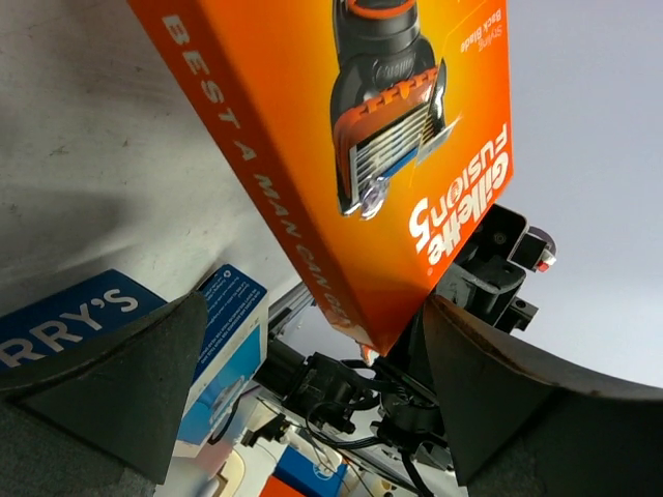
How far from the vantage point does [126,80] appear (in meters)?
0.12

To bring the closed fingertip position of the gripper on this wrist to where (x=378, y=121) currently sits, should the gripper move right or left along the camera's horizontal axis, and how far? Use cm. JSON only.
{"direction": "right", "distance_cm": 1.7}

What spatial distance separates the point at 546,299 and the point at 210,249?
66.7 cm

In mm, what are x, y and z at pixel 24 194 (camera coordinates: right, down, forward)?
(-85, -16, 112)

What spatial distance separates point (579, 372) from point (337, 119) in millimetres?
73

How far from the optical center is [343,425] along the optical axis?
1.502 ft

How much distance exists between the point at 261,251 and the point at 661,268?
0.68m

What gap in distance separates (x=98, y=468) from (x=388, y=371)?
0.17 m

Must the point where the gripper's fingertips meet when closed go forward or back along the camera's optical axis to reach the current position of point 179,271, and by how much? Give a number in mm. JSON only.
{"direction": "forward", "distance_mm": 75}

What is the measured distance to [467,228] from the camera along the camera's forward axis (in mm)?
155

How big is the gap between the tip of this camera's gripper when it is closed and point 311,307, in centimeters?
71.1

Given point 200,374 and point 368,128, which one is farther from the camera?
point 200,374

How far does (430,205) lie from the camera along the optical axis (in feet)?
0.43

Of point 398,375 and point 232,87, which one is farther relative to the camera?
point 398,375

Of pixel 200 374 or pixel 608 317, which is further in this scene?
pixel 608 317

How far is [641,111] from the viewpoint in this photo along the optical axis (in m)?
0.62

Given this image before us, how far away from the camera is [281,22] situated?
74mm

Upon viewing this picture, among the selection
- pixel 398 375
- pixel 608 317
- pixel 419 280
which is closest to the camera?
pixel 419 280

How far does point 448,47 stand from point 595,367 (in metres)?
0.80

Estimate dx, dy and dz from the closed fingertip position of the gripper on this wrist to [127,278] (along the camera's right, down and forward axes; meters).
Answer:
(-0.078, -0.007, 0.017)

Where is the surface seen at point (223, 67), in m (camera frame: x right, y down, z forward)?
(-0.019, -0.033, 0.072)

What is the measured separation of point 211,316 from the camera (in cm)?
24.3

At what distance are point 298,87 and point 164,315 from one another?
0.07 m

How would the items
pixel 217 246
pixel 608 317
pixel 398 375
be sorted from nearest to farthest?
pixel 398 375, pixel 217 246, pixel 608 317

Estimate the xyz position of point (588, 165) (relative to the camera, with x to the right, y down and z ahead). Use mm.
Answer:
(424, -144, 659)

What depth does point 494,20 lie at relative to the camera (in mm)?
124

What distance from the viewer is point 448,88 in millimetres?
119
